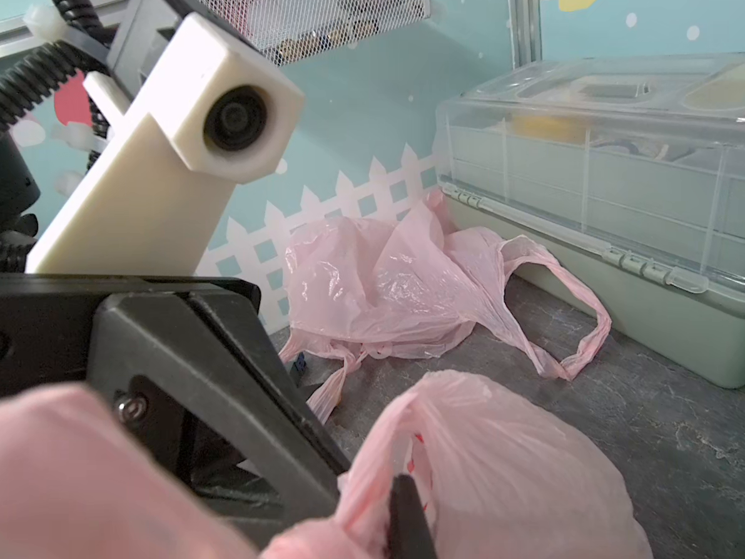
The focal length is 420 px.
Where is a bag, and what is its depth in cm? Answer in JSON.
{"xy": [391, 288], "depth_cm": 54.5}
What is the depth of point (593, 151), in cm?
38.6
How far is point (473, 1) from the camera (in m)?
0.65
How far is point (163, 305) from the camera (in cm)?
11.5
